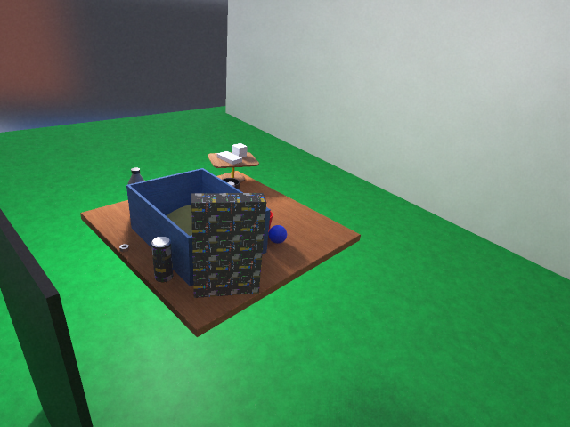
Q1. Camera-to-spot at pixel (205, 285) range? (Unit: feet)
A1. Estimated at 3.4 ft.

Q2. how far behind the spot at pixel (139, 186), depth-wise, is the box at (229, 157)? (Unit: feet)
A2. Something like 1.4 ft.

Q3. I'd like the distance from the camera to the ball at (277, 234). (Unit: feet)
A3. 4.3 ft.

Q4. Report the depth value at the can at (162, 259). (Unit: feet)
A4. Around 3.4 ft.

